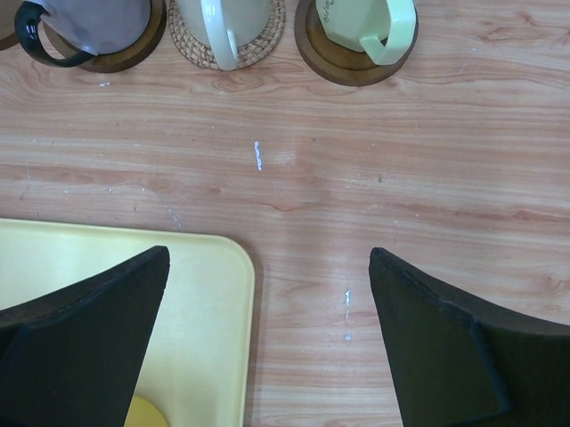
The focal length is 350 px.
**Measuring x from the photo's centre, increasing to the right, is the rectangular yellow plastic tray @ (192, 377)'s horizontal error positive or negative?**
Negative

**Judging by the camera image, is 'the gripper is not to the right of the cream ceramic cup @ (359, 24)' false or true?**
True

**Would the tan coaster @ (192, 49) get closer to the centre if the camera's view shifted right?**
No

